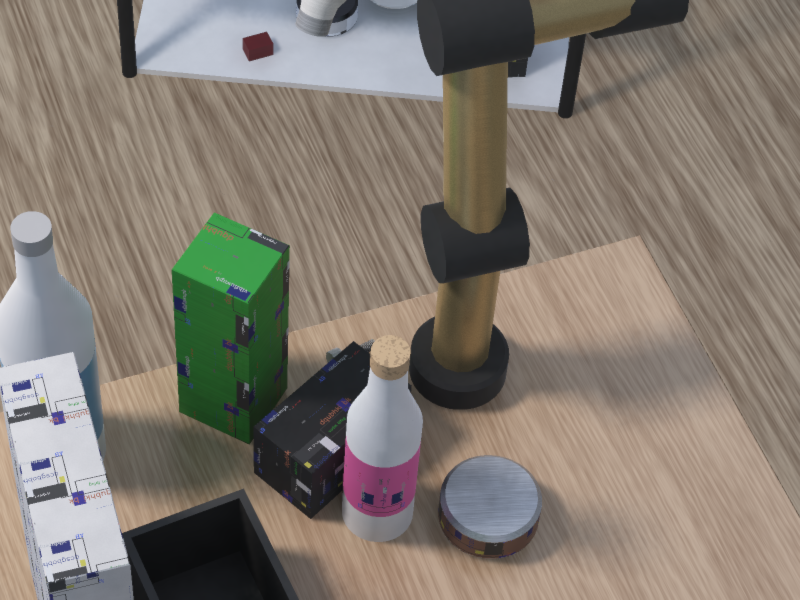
Q1. In the real world, how wide is the can @ [489, 506]? Reply in plain English.
A1. For the can @ [489, 506], the width is 0.3 feet.

Q2. width check, the box @ [231, 326] vs 0.59 feet: is it wider
A2. No

Q3. Estimate the camera's range to the bottle @ [382, 447]. Reply in plain English.
A3. From the look of it, the bottle @ [382, 447] is 5.5 feet from the camera.

